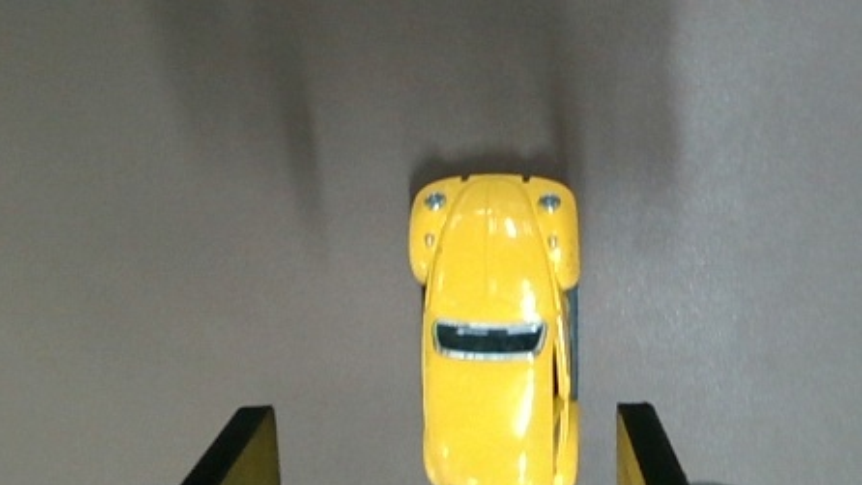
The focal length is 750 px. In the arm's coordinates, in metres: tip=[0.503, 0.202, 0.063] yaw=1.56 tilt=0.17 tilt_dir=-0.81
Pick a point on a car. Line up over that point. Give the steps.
Car: at (497, 346)
Where the gripper would land: (464, 375)
Error right in the picture ≈ 0.008 m
Error up in the picture ≈ 0.008 m
Picture right, in the arm's axes = (cos(yaw), sin(yaw)) = (cos(1.56), sin(1.56)) = (0.011, 1.000)
Picture up, in the arm's axes = (-sin(yaw), cos(yaw)) = (-1.000, 0.011)
Move = error right × picture right + error up × picture up = 0.008 × (0.011, 1.000) + 0.008 × (-1.000, 0.011) = (-0.008, 0.008) m
Target = tip + move = (0.503, 0.202) + (-0.008, 0.008) = (0.495, 0.210) m
Length of the move = √((-0.008)² + 0.008²) = 0.011 m
Lined up to begin with (within 0.02 m)? 0.011 < 0.02, so yes
